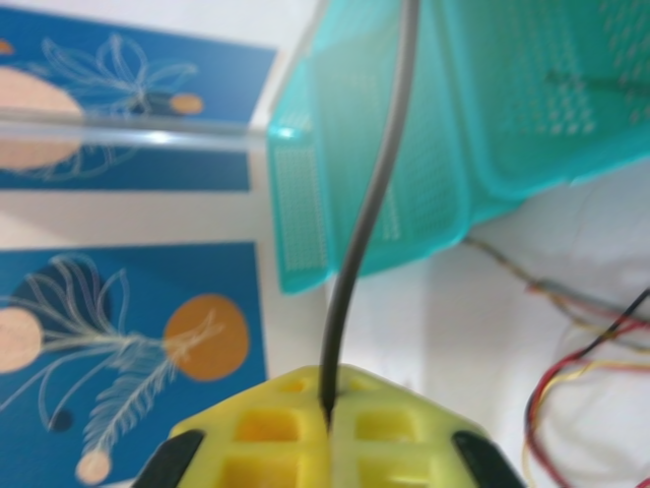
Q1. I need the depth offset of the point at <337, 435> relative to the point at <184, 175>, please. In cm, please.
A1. -76.9 centimetres

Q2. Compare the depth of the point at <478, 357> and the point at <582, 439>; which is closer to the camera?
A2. The point at <582, 439>

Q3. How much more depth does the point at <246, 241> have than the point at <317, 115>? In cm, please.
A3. 28.8 centimetres

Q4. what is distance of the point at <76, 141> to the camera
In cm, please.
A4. 77.1 centimetres

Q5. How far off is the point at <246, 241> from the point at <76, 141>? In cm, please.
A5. 38.0 centimetres

